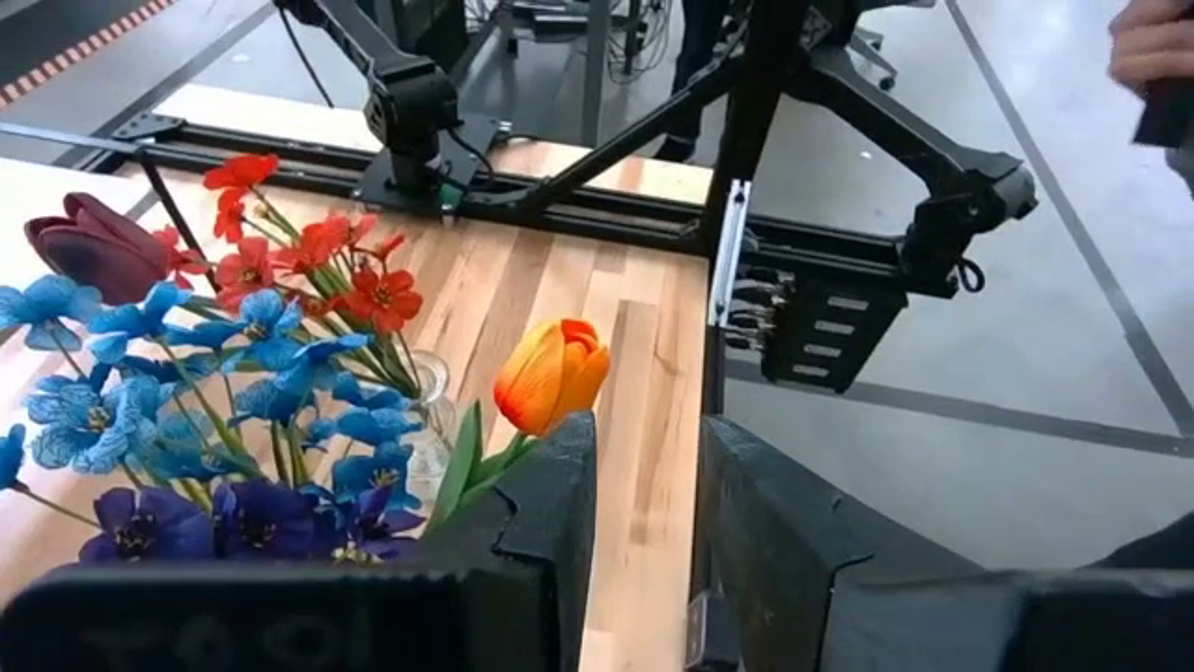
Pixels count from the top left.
> For a two-finger grasp, how wide is the orange tulip?
4.2 cm
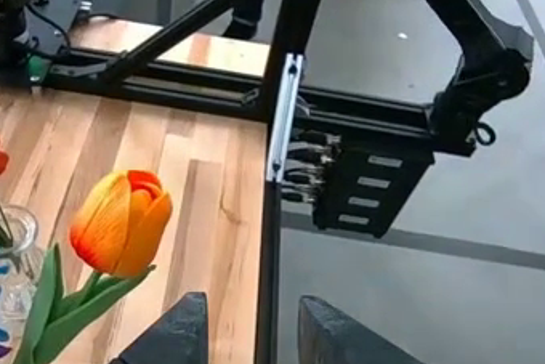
> For a two-finger grasp, how wide is the leaning orange tulip?
3.2 cm
